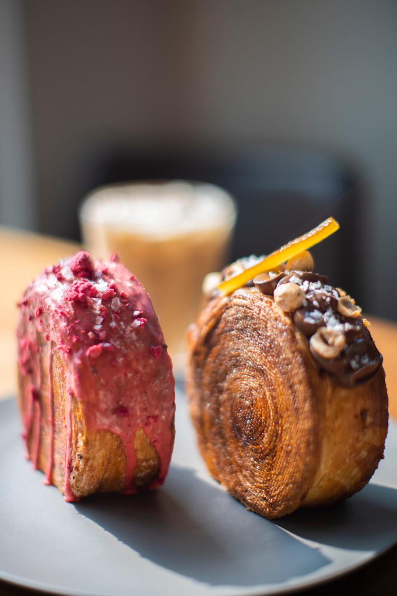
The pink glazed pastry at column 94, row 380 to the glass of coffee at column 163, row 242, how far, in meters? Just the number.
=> 0.182
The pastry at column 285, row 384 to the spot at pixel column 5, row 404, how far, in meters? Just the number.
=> 0.142
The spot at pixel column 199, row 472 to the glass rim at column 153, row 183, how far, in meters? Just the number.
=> 0.285
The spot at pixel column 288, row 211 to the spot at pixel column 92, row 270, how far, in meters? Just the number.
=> 0.436
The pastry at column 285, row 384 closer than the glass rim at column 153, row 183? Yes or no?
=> yes
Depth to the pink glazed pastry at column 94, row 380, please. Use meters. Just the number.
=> 0.366
